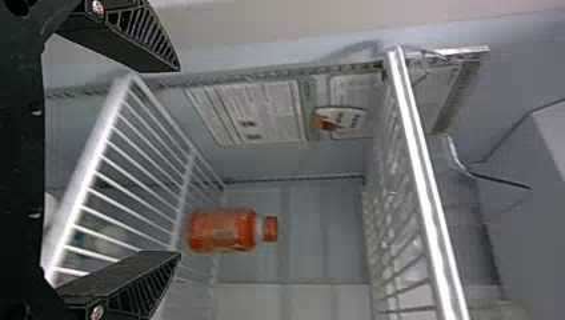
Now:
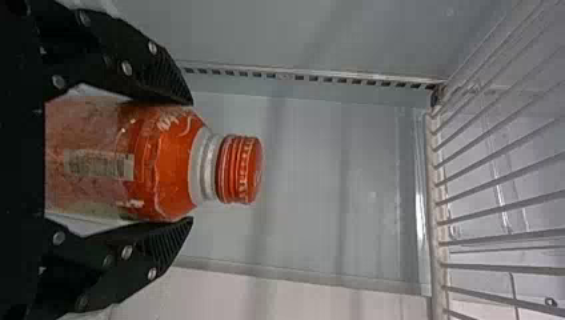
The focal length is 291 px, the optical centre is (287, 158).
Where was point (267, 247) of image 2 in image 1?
[287, 269]
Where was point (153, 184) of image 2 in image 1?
[242, 238]
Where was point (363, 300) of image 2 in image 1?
[337, 290]
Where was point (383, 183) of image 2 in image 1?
[345, 228]
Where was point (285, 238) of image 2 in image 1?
[296, 263]
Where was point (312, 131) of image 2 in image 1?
[305, 204]
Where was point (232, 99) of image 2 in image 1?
[261, 191]
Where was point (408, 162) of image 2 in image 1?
[358, 215]
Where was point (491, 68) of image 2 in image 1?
[372, 173]
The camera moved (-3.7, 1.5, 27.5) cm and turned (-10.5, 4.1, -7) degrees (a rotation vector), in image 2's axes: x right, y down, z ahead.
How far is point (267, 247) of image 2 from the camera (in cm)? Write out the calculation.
In image 1: (287, 269)
Lens distortion: small
Corrected for the turn = (287, 269) rotated by (10.5, -4.1, 7) degrees = (257, 210)
Disparity in y = 210 - 247 = -37 px
Pixels from centre = 210 - 158 = 52 px
Depth = (focal length × move down - pixels from centre × move ahead) / disparity = (291 × 1.5 - 52 × 27.5) / (-37) = (436.5 - 1430) / (-37) = -993.5 / (-37) = 26.9 cm
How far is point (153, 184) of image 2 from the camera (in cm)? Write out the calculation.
In image 1: (242, 238)
Lens distortion: small
Corrected for the turn = (242, 238) rotated by (10.5, -4.1, 7) degrees = (216, 176)
Disparity in x = 216 - 153 = 63 px
Pixels from centre = 216 - 287 = -71 px
Depth = (focal length × move right - pixels from centre × move ahead) / disparity = (291 × (-3.7) - (-71) × 27.5) / 63 = (-1076.7 - (-1952.5)) / 63 = 875.8 / 63 = 13.9 cm
